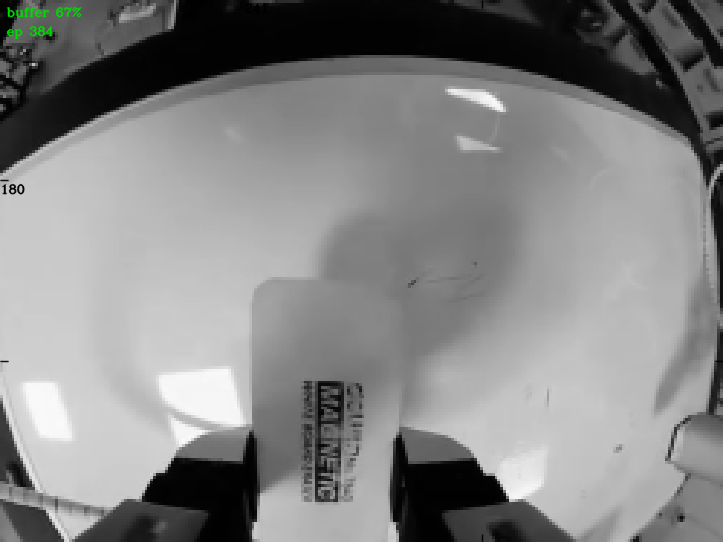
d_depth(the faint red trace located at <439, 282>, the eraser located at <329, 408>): 4 in.
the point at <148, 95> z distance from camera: 6 in.
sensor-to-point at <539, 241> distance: 7 in.
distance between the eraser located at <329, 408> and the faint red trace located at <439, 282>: 4 in.
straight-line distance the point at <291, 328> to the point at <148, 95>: 8 in.
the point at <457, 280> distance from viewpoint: 7 in.
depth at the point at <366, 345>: 4 in.
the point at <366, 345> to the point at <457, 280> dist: 4 in.
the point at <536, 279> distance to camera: 7 in.
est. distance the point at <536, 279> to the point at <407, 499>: 7 in.
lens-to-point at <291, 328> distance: 3 in.
